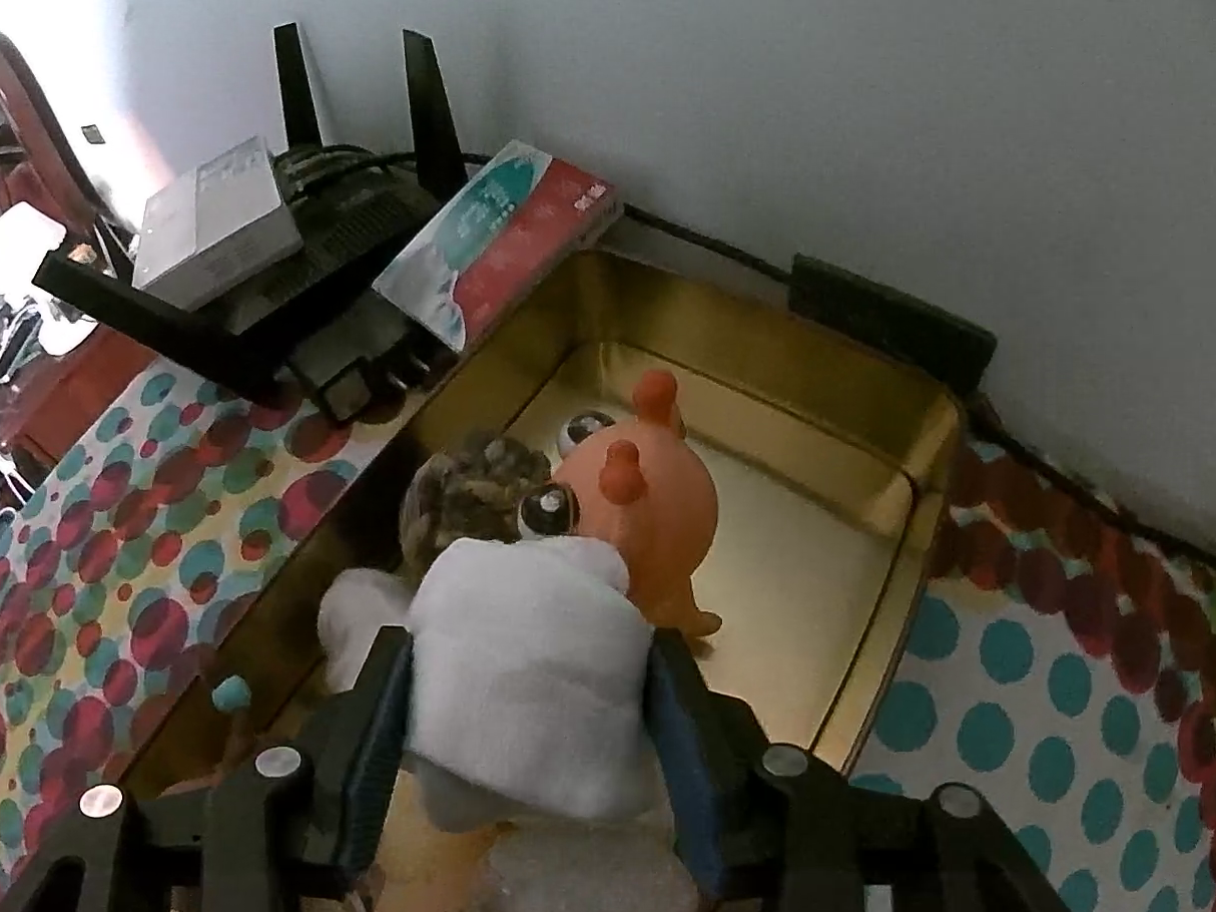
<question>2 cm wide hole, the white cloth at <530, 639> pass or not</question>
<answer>no</answer>
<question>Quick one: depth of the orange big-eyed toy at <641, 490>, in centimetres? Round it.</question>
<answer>about 13 cm</answer>
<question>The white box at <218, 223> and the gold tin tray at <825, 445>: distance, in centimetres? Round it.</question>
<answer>about 29 cm</answer>
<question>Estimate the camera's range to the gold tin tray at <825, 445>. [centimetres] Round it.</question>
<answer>about 21 cm</answer>
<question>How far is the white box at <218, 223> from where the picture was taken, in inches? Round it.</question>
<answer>about 10 in</answer>
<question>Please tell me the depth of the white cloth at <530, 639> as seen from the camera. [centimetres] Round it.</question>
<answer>about 10 cm</answer>
